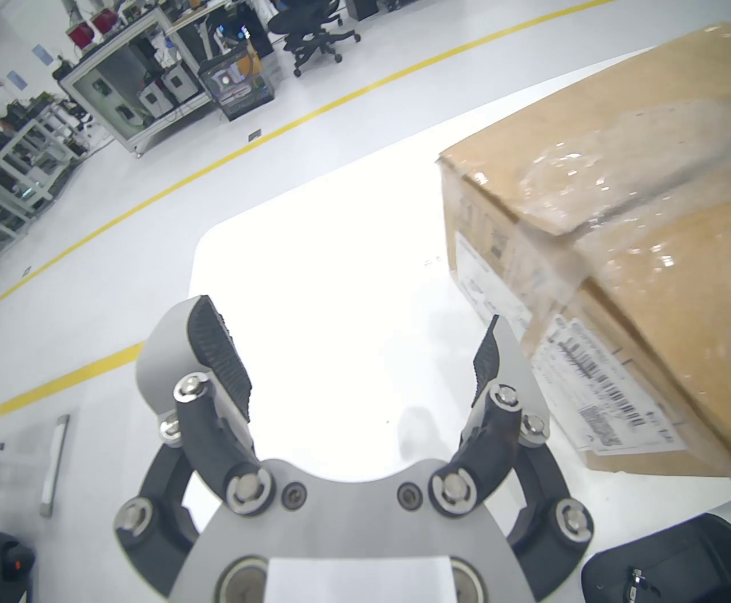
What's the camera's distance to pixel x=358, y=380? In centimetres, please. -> 31.5
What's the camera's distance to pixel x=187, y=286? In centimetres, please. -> 147.6
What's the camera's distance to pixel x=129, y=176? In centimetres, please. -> 250.8
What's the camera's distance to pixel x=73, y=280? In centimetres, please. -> 193.2
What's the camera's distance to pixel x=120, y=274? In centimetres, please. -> 175.0
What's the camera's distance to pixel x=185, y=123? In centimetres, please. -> 267.2
